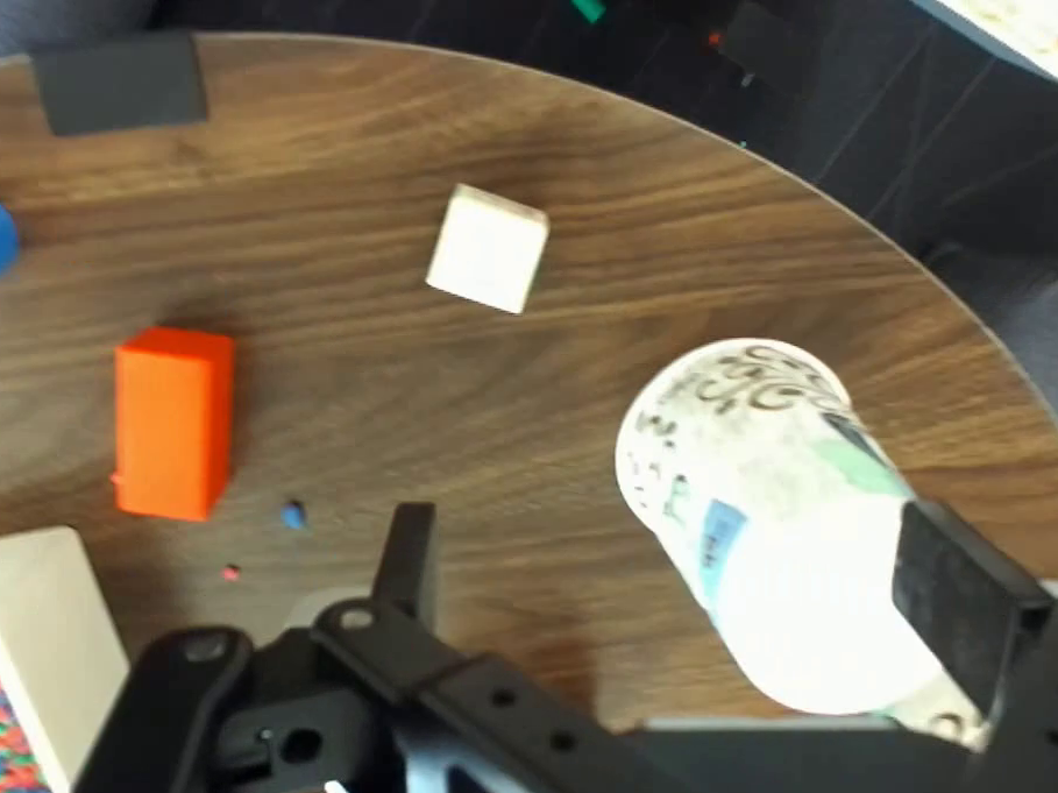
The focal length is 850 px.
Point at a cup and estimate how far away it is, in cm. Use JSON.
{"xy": [760, 481], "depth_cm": 24.0}
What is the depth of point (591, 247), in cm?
29.6
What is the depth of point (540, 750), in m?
0.085
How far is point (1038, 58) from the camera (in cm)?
53.1
